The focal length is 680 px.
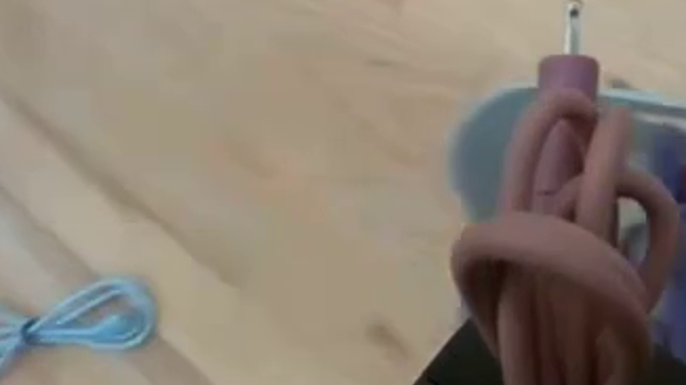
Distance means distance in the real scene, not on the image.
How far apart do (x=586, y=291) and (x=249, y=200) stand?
0.836 ft

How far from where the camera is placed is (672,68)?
0.680ft

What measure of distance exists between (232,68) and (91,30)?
101mm

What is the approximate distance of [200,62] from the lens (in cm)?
33.2

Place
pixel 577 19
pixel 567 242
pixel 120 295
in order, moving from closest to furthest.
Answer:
1. pixel 567 242
2. pixel 577 19
3. pixel 120 295

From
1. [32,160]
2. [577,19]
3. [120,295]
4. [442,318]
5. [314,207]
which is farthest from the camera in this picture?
[32,160]

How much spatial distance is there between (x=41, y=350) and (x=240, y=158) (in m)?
0.18

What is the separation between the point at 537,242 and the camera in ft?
0.23

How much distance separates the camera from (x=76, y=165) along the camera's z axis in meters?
0.38

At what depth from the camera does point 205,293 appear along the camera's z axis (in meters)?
0.33

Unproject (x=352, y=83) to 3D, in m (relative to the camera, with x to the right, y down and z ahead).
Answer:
(0.005, -0.045, 0.282)

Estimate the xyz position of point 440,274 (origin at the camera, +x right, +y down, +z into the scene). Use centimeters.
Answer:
(3.8, 3.1, 25.7)

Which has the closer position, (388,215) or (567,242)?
(567,242)

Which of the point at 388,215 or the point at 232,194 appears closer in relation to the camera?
the point at 388,215

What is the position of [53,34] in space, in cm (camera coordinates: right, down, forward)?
(-15.1, -8.4, 39.6)

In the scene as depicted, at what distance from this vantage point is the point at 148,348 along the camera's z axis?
35.1 centimetres

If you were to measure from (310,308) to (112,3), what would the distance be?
7.53 inches

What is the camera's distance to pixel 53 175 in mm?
395

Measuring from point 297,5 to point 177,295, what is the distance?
0.15 metres

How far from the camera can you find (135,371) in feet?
1.17

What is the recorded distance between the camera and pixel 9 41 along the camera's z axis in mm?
419

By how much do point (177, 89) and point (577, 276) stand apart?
296 mm
